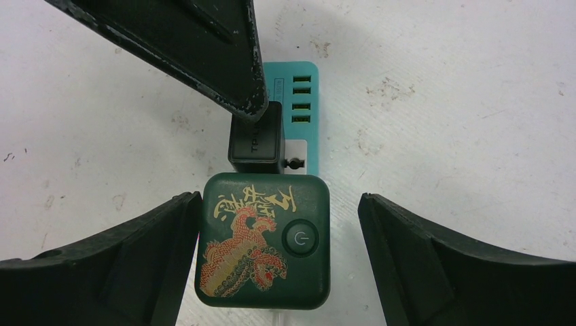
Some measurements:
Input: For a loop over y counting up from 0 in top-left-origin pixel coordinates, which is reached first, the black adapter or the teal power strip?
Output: the teal power strip
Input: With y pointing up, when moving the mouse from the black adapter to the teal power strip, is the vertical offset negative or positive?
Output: positive
